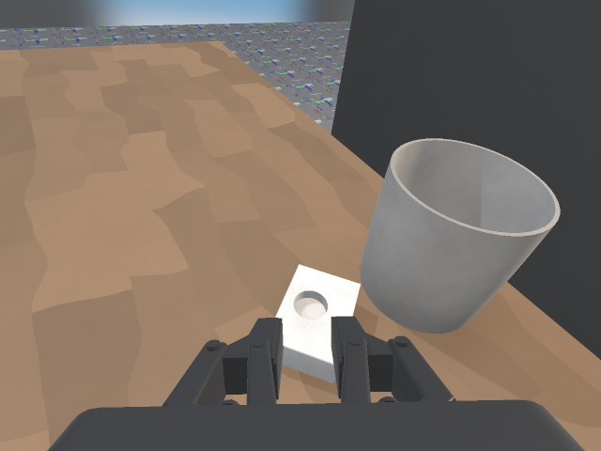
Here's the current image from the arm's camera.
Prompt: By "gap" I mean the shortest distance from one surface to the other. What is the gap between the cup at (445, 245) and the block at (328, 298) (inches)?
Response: 0.4 in

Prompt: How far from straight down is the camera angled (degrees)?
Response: 48 deg

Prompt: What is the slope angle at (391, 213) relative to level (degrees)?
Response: 90 deg

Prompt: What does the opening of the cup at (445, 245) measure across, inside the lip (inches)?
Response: 3.7 in

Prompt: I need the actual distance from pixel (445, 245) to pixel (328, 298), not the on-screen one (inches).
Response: 3.3 in

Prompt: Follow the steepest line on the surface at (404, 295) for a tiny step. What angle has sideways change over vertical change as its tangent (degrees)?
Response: 3 deg

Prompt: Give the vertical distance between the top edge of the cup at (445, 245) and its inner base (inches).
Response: 3.9 in

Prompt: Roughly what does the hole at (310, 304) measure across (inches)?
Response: 0.9 in

